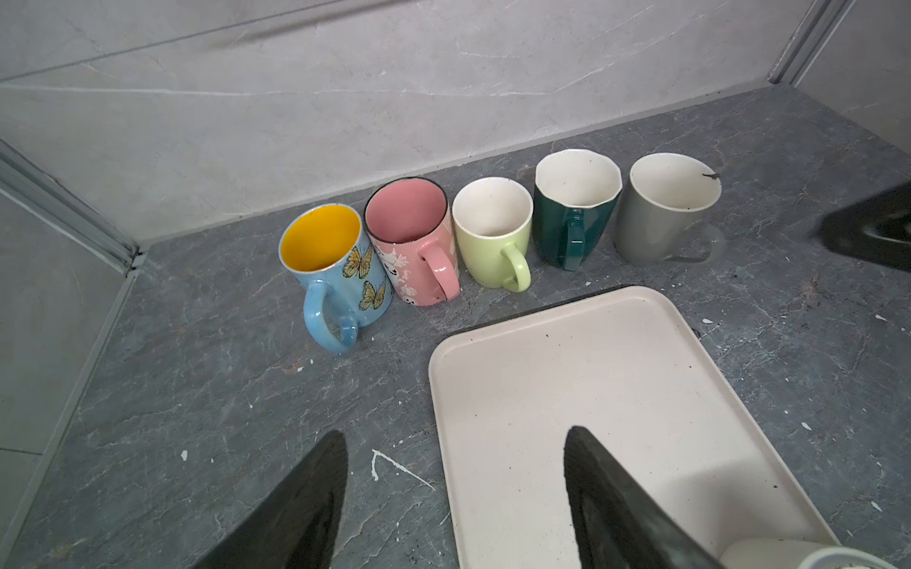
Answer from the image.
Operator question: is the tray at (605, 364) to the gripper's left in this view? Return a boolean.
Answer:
false
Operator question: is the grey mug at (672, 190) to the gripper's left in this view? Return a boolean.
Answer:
false
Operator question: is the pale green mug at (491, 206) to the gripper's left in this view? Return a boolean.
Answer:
false
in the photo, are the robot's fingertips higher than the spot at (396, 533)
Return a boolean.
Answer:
true
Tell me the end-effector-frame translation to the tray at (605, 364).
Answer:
0.154 metres right, then 0.137 metres down, then 0.188 metres forward
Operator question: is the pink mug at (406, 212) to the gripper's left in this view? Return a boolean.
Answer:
true
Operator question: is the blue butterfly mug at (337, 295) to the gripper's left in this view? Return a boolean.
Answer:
true
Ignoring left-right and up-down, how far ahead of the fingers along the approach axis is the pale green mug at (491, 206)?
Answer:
0.293 metres
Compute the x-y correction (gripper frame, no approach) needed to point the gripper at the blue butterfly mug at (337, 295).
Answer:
0.117 metres left, then 0.074 metres down
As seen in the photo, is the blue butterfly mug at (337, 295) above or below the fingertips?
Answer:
above
